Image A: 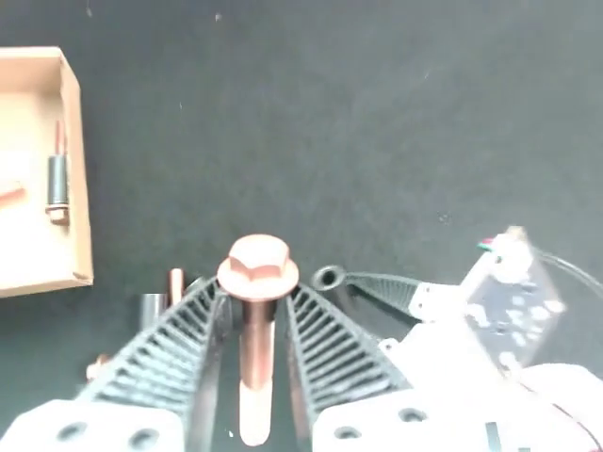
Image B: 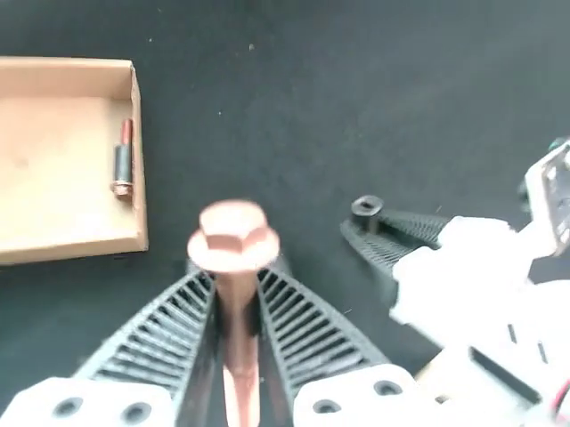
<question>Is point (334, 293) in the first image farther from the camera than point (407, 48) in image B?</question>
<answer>Nope</answer>
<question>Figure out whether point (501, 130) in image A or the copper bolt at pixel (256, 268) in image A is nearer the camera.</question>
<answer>copper bolt at pixel (256, 268) in image A</answer>
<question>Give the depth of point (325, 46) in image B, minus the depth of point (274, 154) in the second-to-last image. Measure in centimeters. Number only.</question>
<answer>11.5</answer>
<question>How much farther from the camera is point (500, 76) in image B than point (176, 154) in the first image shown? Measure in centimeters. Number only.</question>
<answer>15.5</answer>
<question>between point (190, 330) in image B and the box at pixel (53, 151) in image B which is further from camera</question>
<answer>box at pixel (53, 151) in image B</answer>
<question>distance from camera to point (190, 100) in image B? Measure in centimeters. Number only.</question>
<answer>38.7</answer>
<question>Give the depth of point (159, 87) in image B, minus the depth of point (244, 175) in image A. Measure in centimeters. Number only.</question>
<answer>6.5</answer>
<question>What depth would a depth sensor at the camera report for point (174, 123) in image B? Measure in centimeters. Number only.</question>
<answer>37.4</answer>
